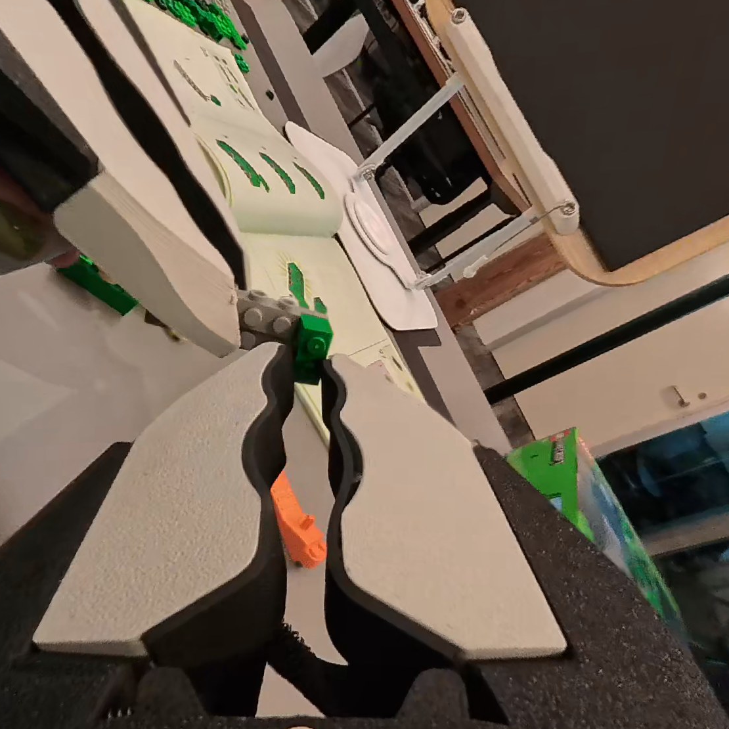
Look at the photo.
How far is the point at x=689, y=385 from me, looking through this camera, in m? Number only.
3.515
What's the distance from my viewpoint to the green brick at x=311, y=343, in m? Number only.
0.137
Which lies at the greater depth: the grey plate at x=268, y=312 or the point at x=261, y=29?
point at x=261, y=29
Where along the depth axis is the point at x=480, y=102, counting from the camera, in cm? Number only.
48.9
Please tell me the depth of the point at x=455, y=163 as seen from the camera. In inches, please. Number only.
70.0
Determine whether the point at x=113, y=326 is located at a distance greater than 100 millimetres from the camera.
yep
